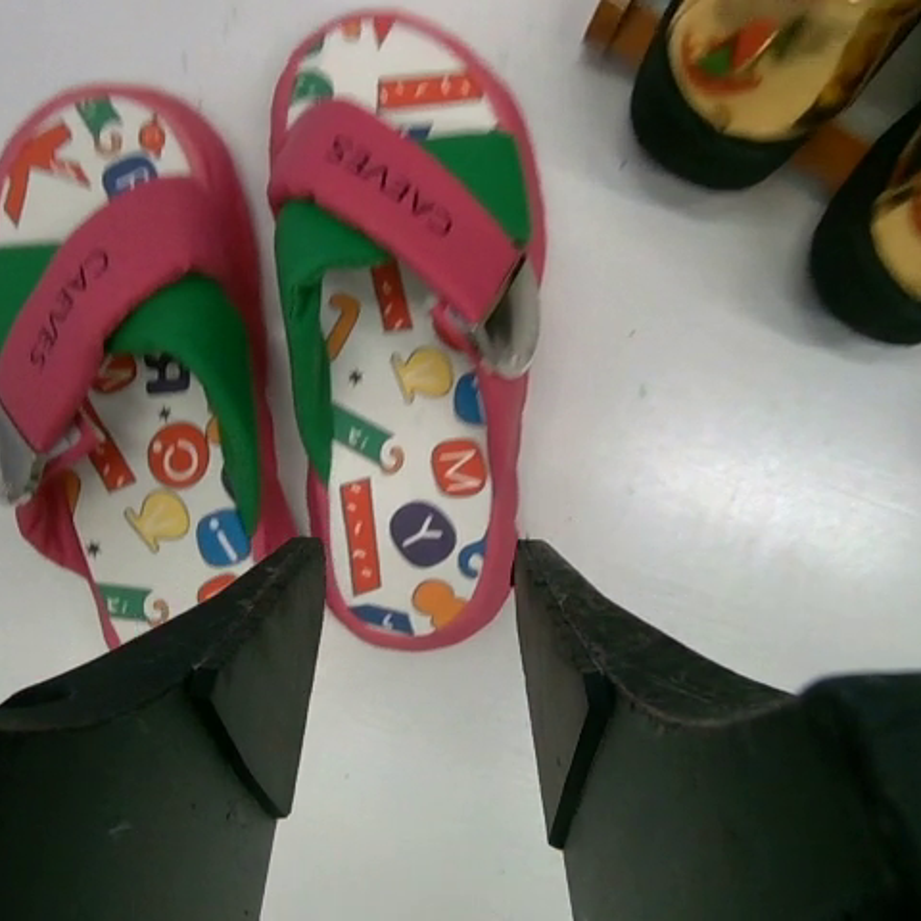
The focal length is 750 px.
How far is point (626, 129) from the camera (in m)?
0.327
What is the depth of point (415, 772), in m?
0.336
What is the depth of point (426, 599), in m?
0.295
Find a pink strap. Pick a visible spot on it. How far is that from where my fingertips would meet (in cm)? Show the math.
Where the fingertips would meet: pixel (417, 553), depth ≈ 14.9 cm
Pink strap: pixel (346, 162), depth ≈ 24.0 cm
Forward = object depth − fingertip depth = 24.0 − 14.9 = 9.1 cm
Right of the fingertips ≈ -2.6 cm
Down from the fingertips ≈ -11.5 cm
Total distance = √(forward² + right² + down²) = √(9.1² + (-2.6)² + (-11.5)²) = 14.9 cm
